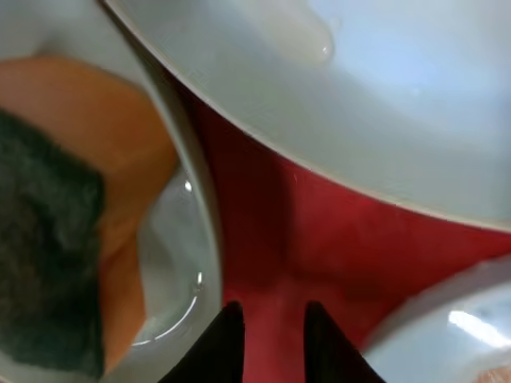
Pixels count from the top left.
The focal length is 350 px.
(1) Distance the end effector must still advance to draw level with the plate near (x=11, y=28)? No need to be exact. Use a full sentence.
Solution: Along where the gripper points, the separation between its tips and the plate near (x=11, y=28) is 0.03 m.
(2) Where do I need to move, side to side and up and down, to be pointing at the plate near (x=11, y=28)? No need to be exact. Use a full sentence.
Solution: Lining up the fingers on the plate near (x=11, y=28) means moving them 0.07 m to the left and 0.07 m up.
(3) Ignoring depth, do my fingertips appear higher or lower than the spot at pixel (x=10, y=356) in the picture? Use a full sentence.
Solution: The fingertips are higher in the picture.
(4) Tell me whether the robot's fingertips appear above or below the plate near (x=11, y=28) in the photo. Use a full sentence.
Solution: In the photo, the robot's fingertips are below the plate near (x=11, y=28).
